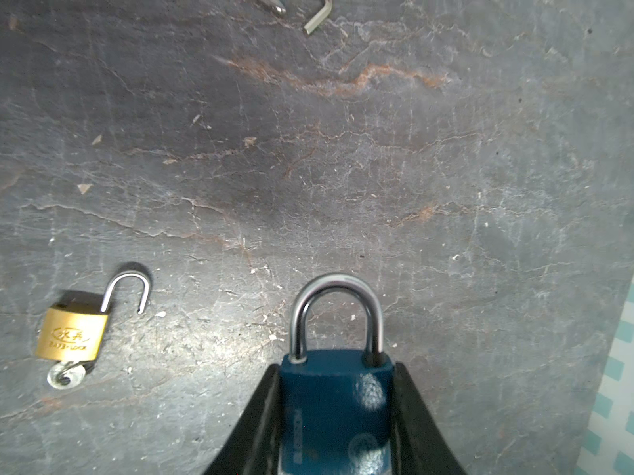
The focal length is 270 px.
Prompt: How far apart are the surface at (x=170, y=389) and the brass padlock near (x=71, y=329) in real space, point to point?
Response: A string stretched from the surface at (x=170, y=389) to the brass padlock near (x=71, y=329) would measure 65 mm.

Prompt: How far apart are the blue padlock near (x=333, y=395) and the surface at (x=47, y=220) in real space, point to point?
Response: A string stretched from the blue padlock near (x=333, y=395) to the surface at (x=47, y=220) would measure 164 mm.

Prompt: How far apart are the surface at (x=606, y=391) and the surface at (x=297, y=195) in real space, point to point?
Response: A string stretched from the surface at (x=606, y=391) to the surface at (x=297, y=195) would measure 601 mm.

Prompt: How far apart are the surface at (x=526, y=154) and the surface at (x=18, y=419) in real space, point to point?
Response: A string stretched from the surface at (x=526, y=154) to the surface at (x=18, y=419) would measure 423 mm.

Prompt: Looking at this photo, what's the depth of the blue padlock near (x=333, y=395)?
Response: As far as I can tell, the blue padlock near (x=333, y=395) is 79 mm from the camera.

